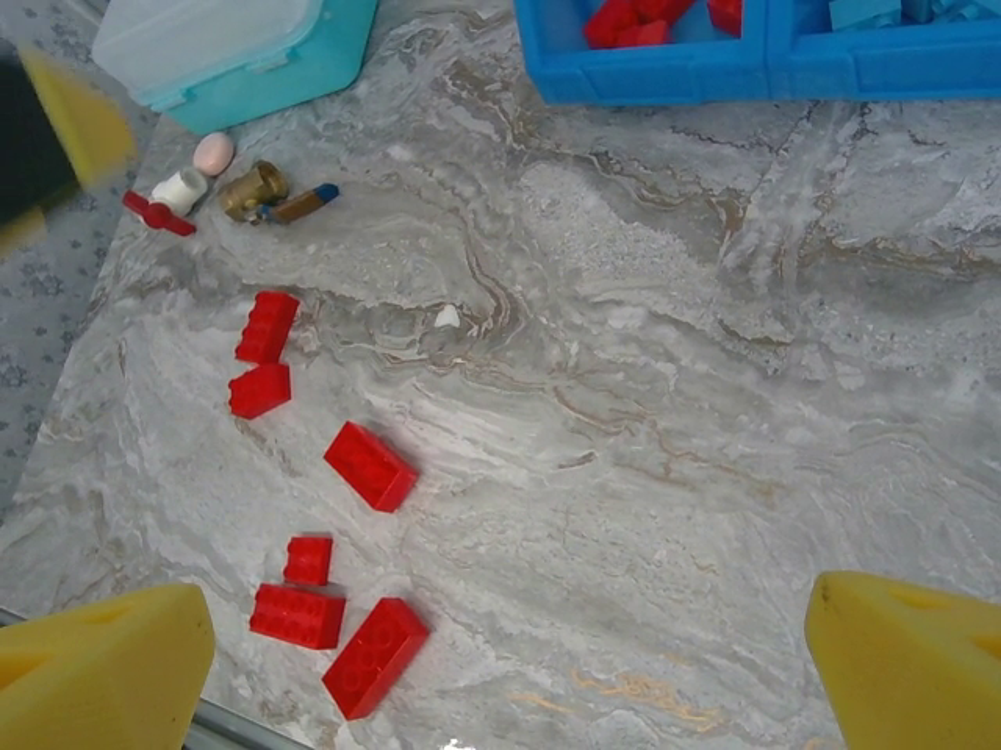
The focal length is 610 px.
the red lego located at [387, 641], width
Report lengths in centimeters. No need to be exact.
4
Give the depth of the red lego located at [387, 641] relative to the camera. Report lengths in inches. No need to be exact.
14
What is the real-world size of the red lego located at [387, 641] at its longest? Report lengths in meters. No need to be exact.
0.07
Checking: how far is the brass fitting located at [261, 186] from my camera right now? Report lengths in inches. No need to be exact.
22
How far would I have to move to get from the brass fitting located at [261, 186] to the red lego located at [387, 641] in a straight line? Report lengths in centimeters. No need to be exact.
42
